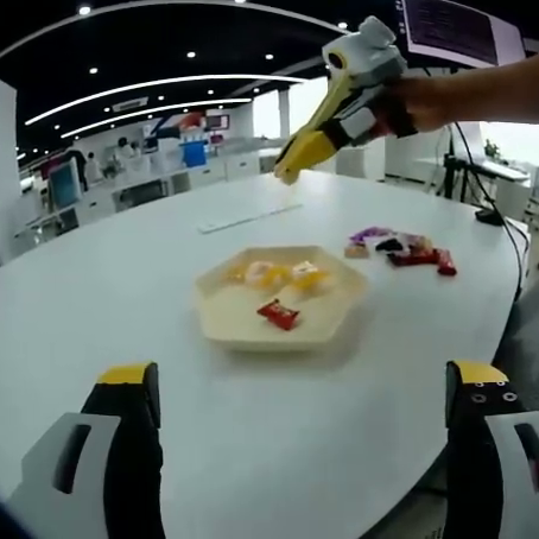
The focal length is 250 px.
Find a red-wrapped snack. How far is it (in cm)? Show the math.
Pixel: (274, 312)
Edges: (264, 305), (295, 323)
Size in pixels = √((295 - 264)² + (323 - 305)²) = 36 px
Physical size ≈ 4.1 cm
Distance from the camera = focal length × physical size / size in pixels = 250 × 4.1 / 36 = 28.5 cm
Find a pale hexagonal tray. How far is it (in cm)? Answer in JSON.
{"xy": [227, 304], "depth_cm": 31.1}
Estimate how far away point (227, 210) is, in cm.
70.7
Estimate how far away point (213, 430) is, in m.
0.164
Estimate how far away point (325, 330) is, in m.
0.265
